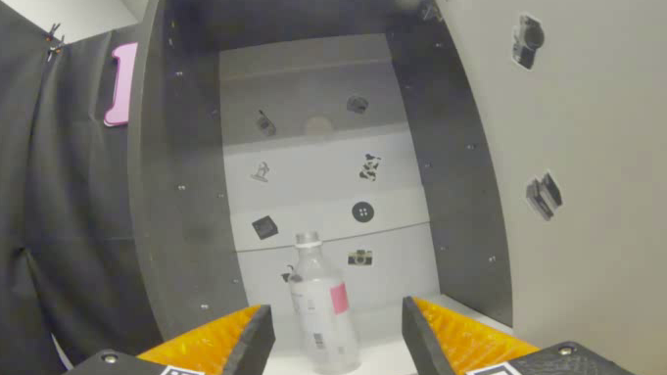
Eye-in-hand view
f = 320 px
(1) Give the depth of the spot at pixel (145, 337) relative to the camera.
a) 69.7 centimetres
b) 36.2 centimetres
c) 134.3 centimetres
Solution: a
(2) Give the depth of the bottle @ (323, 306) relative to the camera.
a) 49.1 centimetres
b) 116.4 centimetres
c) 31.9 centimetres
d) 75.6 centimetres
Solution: c
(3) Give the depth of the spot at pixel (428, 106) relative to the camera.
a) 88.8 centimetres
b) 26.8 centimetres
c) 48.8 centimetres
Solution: c
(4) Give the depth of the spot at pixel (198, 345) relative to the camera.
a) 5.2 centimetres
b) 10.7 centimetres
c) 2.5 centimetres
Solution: b
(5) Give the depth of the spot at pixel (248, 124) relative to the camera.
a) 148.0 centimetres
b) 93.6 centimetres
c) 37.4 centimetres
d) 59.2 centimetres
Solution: d
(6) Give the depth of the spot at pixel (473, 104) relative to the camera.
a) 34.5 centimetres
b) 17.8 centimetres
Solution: a
